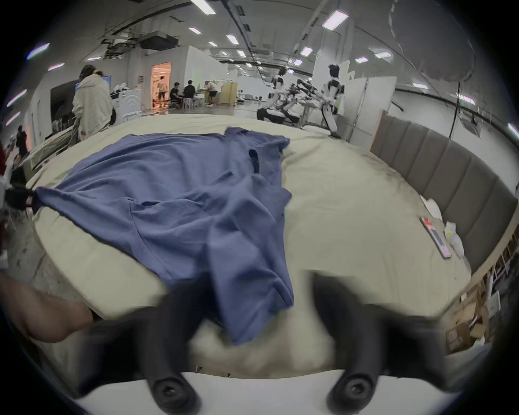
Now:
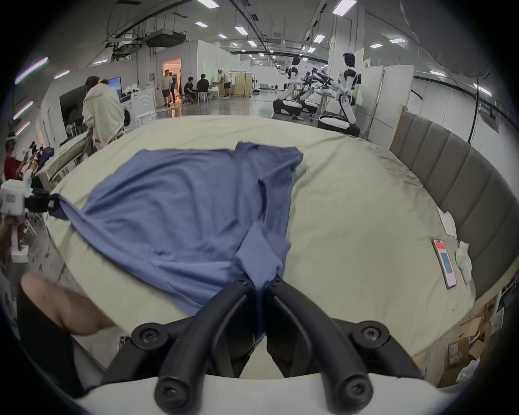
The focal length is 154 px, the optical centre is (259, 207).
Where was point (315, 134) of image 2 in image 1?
[299, 133]
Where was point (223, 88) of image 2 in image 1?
[209, 96]
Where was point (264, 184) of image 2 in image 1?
[256, 153]
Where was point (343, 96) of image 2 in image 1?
[325, 105]
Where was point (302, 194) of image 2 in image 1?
[291, 168]
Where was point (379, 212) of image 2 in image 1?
[366, 190]
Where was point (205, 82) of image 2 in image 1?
[192, 88]
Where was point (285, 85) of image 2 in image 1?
[270, 95]
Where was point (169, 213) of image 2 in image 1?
[155, 176]
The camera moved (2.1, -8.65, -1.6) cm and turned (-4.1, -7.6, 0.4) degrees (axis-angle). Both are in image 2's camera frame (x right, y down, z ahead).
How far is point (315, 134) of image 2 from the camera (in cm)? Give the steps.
Same point in image 1: (299, 133)
Lens distortion: too large to triangulate
Estimated depth ~ 73.8 cm
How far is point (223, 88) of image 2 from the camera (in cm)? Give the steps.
Same point in image 1: (209, 96)
Lens distortion: too large to triangulate
Estimated depth ~ 574.7 cm
